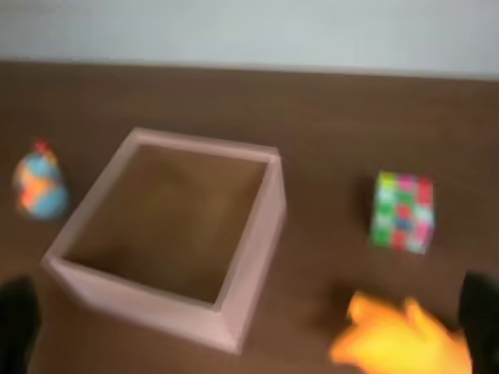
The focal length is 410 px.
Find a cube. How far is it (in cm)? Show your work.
Location: (404, 191)
Edge pixels: (375, 209), (433, 216)
Size in the image = sqrt((433 - 375)^2 + (216 - 209)^2) = 58 px
Real size ≈ 5.8 cm
Distance = focal length * real size / size in the image = 410 * 5.8 / 58 = 41.0 cm
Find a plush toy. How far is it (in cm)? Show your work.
Location: (42, 192)
Edge pixels: (16, 190), (60, 175)
Size in the image = sqrt((60 - 16)^2 + (190 - 175)^2) = 46 px
Real size ≈ 6.1 cm
Distance = focal length * real size / size in the image = 410 * 6.1 / 46 = 54.4 cm
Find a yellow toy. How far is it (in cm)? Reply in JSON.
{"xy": [396, 344], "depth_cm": 34.2}
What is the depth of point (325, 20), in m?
0.655
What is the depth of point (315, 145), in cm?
59.6
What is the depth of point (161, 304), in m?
0.375
